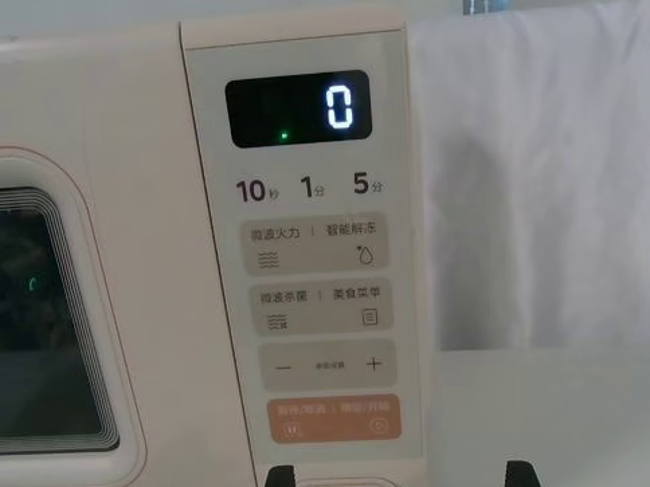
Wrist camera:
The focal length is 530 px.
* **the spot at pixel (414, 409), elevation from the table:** 3.6 inches
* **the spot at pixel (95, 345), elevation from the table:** 5.0 inches
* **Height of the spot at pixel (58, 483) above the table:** 2.2 inches
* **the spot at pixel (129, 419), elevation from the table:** 3.5 inches
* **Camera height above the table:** 8.6 inches
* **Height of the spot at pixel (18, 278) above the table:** 6.2 inches
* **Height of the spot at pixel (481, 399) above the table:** 0.0 inches
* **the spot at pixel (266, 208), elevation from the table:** 7.2 inches
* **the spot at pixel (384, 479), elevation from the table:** 2.2 inches
